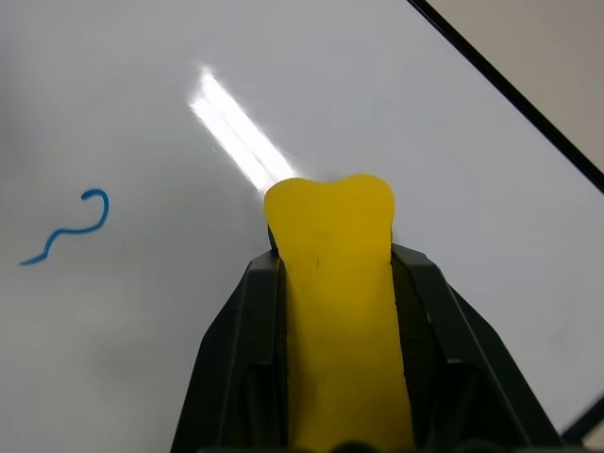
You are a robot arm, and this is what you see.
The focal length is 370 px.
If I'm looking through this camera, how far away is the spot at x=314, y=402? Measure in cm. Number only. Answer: 7.8
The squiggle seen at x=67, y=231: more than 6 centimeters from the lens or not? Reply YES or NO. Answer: YES
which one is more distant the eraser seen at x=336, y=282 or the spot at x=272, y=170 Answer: spot at x=272, y=170
